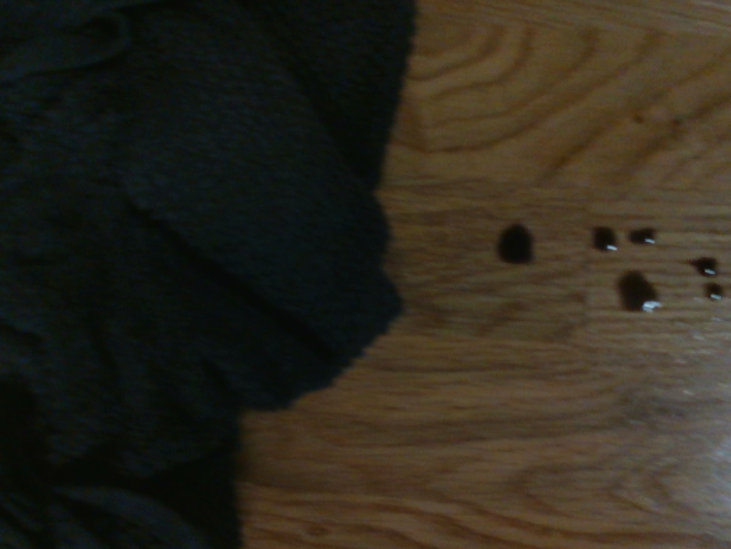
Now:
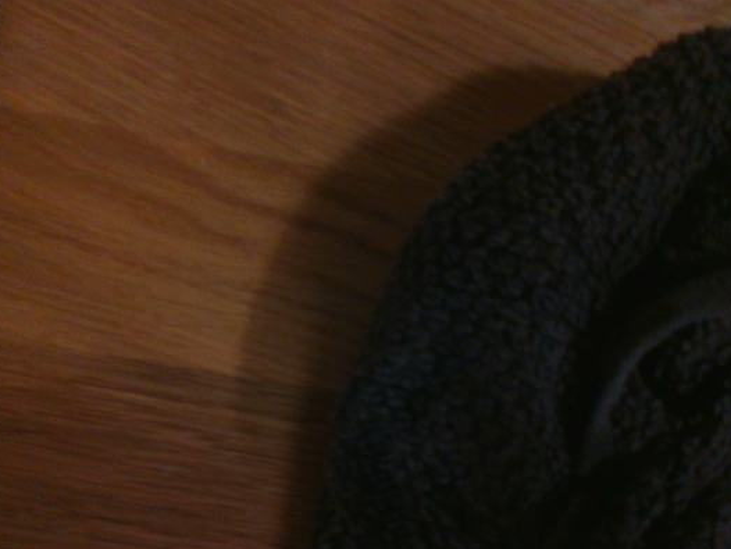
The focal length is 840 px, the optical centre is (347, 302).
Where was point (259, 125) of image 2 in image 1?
out of view
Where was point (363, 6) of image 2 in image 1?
out of view
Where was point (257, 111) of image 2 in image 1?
out of view
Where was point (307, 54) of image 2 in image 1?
out of view
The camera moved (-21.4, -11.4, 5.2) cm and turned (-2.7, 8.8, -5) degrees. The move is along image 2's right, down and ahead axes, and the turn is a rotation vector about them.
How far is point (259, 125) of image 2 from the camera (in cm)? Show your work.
In image 1: out of view, so can't triangulate
Depth ~ 20.3 cm
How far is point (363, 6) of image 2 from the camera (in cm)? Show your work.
In image 1: out of view, so can't triangulate
Depth ~ 20.6 cm
